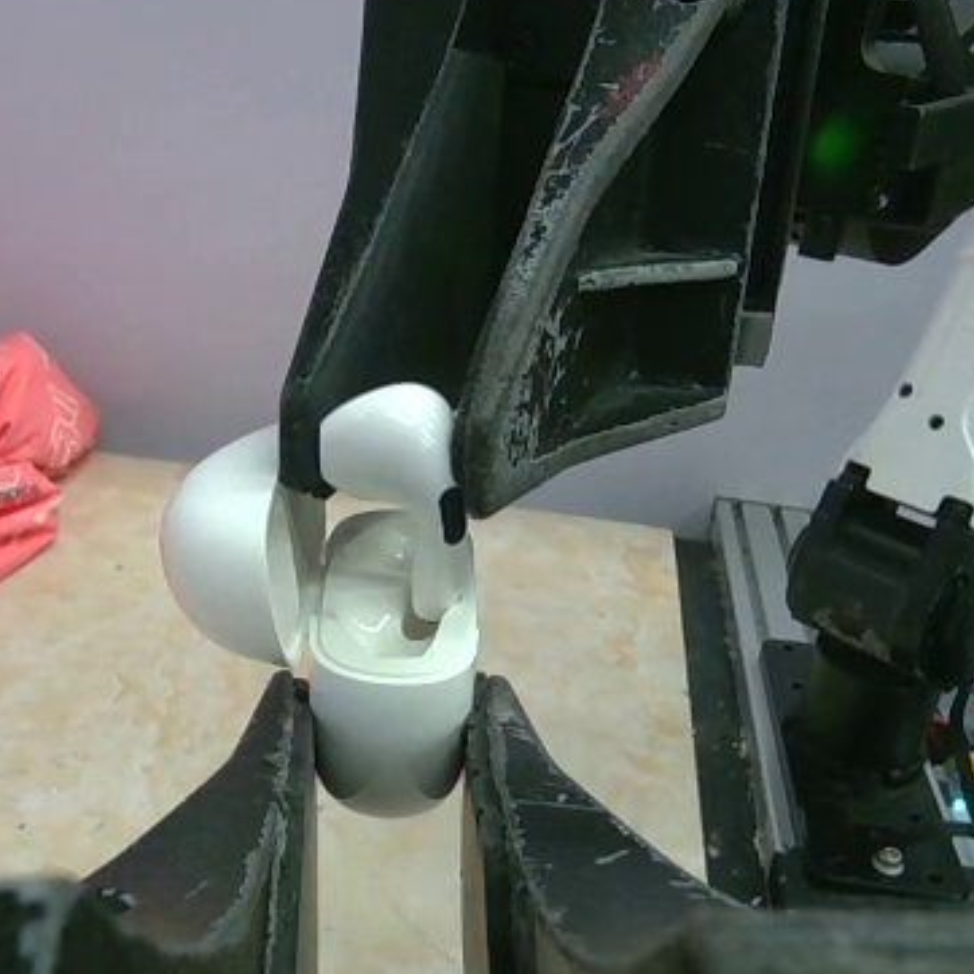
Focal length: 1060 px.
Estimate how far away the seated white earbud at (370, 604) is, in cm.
12.7
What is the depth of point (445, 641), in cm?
12.3
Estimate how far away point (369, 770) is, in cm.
12.4
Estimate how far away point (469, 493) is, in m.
0.117
